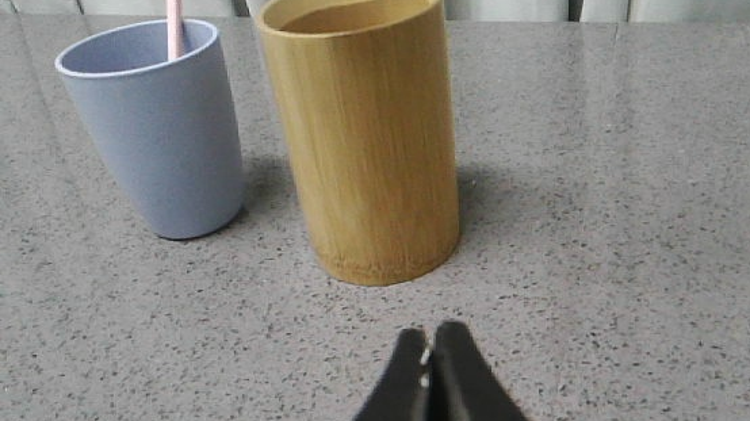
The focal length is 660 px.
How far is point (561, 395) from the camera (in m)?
0.264
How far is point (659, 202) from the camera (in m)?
0.367
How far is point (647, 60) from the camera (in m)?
0.529
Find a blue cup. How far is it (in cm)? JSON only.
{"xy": [157, 115], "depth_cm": 31.9}
